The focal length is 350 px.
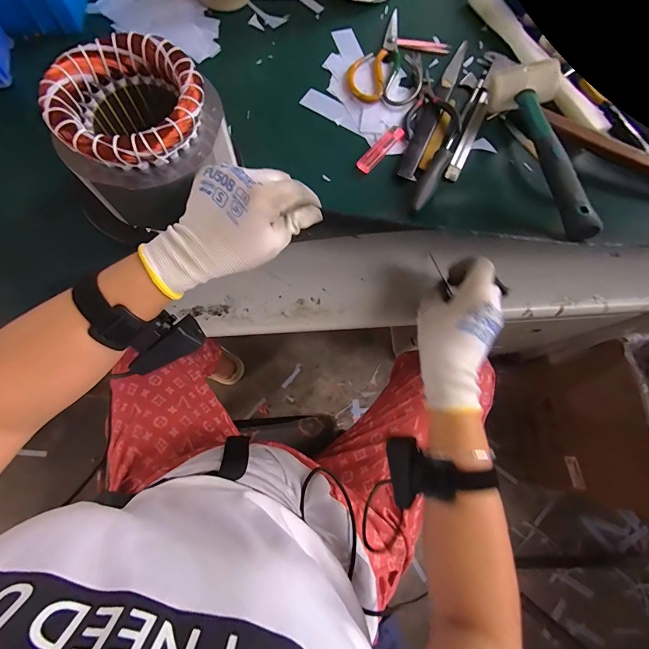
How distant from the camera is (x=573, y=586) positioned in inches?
39.81

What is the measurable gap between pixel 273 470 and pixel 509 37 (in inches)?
27.85

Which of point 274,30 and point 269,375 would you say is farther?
point 269,375

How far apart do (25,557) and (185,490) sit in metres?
0.153

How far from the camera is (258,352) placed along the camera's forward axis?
1135mm

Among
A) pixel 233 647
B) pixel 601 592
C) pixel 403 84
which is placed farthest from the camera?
pixel 601 592

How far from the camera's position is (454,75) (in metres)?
0.504

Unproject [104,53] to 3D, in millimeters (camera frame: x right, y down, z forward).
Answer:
(-194, -240, 307)

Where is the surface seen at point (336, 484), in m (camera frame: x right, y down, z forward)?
(0.015, 0.211, 0.459)

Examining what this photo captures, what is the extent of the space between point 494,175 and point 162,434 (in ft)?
1.968

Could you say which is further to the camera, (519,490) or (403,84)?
(519,490)

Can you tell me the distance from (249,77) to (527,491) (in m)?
1.311

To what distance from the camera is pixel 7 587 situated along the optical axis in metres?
0.180

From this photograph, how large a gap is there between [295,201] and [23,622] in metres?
0.295

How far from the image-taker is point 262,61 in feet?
1.641

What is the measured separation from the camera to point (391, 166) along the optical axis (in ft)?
1.508

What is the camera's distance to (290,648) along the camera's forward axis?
18.4 cm

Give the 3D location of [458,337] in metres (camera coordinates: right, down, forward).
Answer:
(0.124, 0.012, 0.321)

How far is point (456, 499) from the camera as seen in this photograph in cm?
30.3

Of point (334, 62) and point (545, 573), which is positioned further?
point (545, 573)

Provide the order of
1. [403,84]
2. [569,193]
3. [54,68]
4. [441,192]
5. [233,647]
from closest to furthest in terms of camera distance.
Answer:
1. [233,647]
2. [54,68]
3. [569,193]
4. [441,192]
5. [403,84]

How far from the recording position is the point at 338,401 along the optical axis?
1110mm

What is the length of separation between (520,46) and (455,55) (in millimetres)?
98
